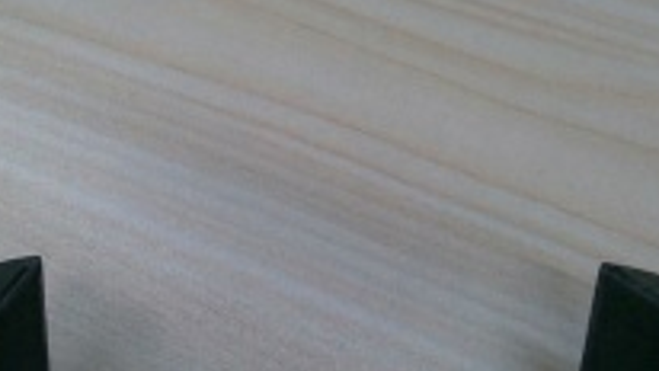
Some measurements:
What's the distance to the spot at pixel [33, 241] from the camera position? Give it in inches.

4.4

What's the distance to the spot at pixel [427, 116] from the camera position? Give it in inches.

5.2

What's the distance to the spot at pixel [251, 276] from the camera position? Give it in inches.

4.4

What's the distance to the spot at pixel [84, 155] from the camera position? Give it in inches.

4.8

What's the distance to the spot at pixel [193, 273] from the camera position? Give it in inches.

4.4

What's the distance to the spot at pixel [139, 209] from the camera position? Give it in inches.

4.6

